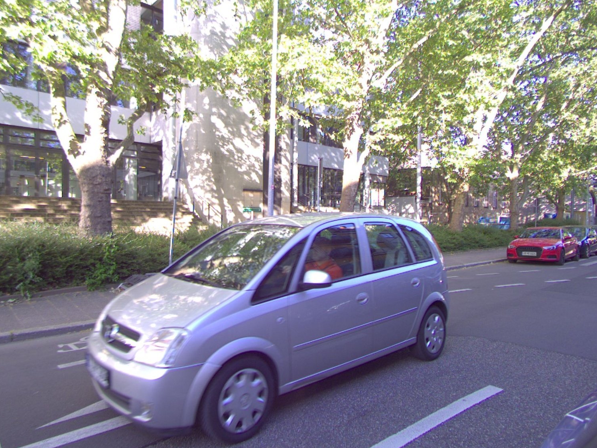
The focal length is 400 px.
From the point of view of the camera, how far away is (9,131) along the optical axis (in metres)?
20.5

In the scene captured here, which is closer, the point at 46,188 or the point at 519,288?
the point at 519,288

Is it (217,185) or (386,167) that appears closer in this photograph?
(217,185)

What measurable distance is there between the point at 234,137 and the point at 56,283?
533 inches

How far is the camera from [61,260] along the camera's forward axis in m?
7.08

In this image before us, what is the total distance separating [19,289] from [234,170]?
1363 cm

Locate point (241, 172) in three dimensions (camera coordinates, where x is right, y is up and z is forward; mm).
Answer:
(-2942, 2528, 19943)

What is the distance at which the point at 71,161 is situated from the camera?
26.7 feet

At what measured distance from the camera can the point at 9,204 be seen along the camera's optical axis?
1295cm

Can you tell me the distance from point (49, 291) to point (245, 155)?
557 inches

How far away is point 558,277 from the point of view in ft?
37.3

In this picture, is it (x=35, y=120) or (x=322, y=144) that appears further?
(x=322, y=144)

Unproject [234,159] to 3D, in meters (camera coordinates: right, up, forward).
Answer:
(-3.26, 3.10, 19.62)

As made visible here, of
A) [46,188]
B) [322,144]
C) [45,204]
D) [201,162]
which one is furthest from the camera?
[322,144]

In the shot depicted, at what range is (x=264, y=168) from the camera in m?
21.1

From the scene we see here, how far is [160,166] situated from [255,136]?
6004 millimetres

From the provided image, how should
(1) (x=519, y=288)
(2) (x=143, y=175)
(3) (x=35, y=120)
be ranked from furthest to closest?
(2) (x=143, y=175)
(3) (x=35, y=120)
(1) (x=519, y=288)

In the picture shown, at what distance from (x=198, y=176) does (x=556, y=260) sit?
15520mm

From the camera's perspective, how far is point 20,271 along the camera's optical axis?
6.58 m

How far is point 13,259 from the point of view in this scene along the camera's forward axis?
21.6 ft

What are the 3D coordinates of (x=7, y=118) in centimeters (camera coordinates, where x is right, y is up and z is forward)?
(-1304, 457, 1653)

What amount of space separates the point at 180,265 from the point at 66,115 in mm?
6507

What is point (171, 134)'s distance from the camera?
59.8 ft
